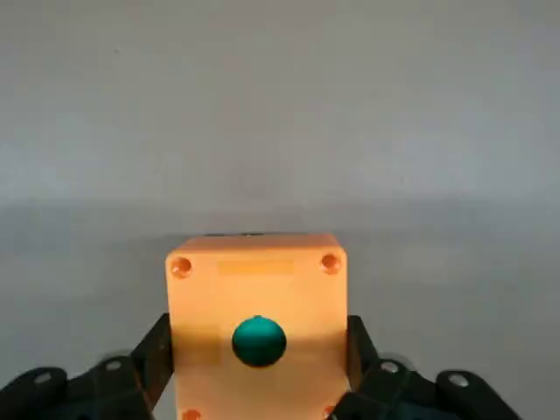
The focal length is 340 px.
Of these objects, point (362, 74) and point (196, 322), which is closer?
point (196, 322)

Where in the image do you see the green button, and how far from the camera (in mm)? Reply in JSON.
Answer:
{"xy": [258, 340], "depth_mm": 140}

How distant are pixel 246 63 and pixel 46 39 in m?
0.116

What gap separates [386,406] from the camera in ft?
0.255

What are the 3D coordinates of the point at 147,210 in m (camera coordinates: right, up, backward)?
(-0.081, 0.003, -0.205)

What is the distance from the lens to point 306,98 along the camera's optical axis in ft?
0.688

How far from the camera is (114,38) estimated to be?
199mm

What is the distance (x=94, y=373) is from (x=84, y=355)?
0.431 ft

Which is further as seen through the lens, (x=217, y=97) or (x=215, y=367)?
(x=217, y=97)

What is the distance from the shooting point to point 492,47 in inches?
8.58

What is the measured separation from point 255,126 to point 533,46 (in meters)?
0.189

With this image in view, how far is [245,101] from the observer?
0.207m

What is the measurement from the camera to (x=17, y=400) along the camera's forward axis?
0.087 meters

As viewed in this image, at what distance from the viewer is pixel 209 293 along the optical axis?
0.137 metres

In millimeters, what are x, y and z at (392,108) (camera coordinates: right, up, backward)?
(70, 68, -214)

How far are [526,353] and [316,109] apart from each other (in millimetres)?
217

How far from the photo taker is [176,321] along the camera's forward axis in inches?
5.38

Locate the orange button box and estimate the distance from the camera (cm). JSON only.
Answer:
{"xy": [256, 288], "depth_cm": 13.7}
